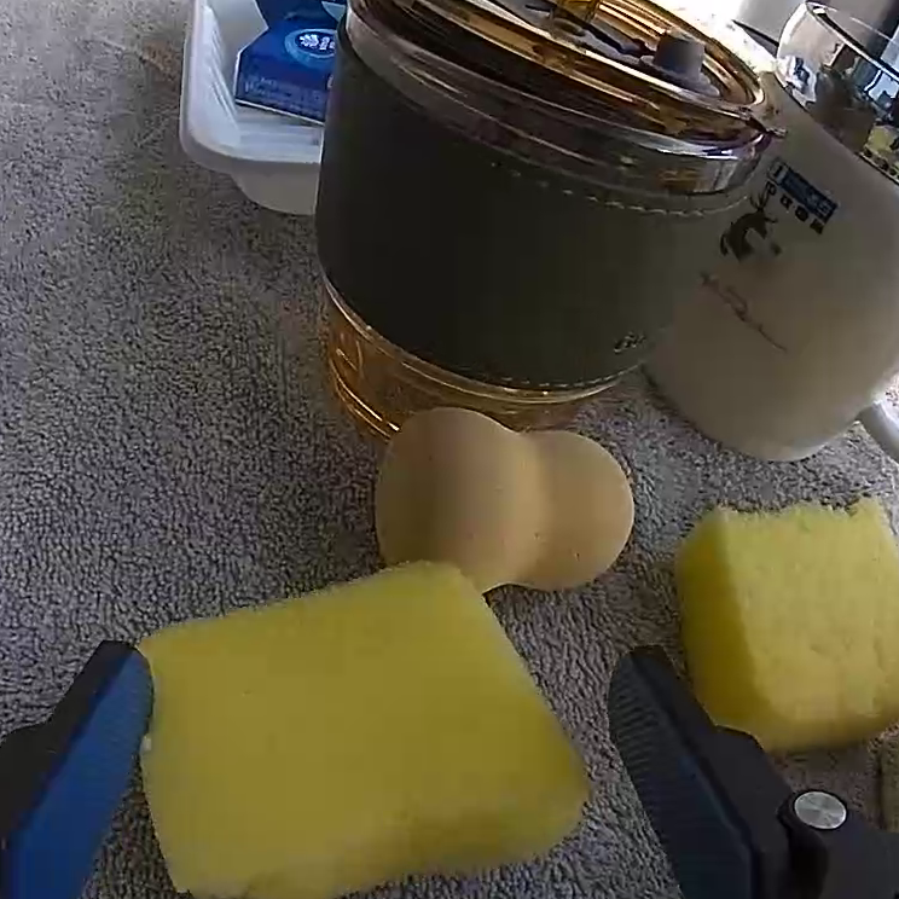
the big yellow sponge block seen at column 366, row 734 z distance from camera - 117 millimeters
the beige gourd-shaped sponge seen at column 474, row 493 grasp width - 32 millimeters
max dimension of the beige gourd-shaped sponge seen at column 474, row 493 - 55 millimeters
foreground pick, the white tray vs the beige gourd-shaped sponge seen at column 474, row 493 - The beige gourd-shaped sponge
